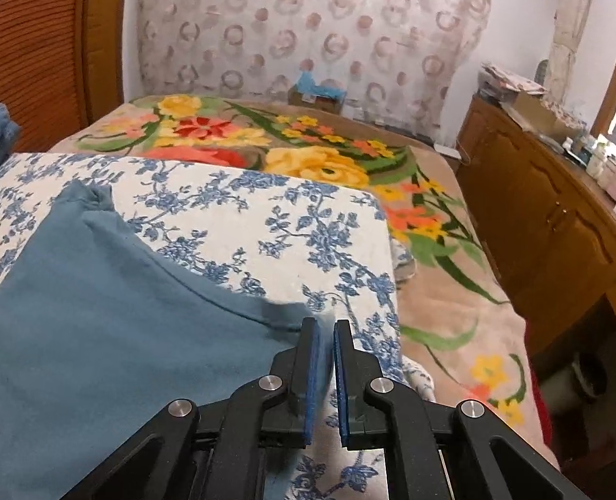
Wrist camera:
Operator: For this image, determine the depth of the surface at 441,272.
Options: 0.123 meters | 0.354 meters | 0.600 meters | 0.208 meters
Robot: 0.600 meters
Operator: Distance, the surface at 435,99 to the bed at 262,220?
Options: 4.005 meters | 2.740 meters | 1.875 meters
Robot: 1.875 meters
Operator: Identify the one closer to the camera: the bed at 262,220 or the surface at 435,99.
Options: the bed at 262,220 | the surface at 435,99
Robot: the bed at 262,220
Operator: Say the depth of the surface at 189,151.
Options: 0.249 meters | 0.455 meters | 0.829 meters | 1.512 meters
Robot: 0.829 meters
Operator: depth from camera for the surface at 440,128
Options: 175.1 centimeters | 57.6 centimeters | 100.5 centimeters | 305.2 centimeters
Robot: 175.1 centimeters
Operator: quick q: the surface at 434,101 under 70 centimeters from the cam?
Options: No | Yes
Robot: No
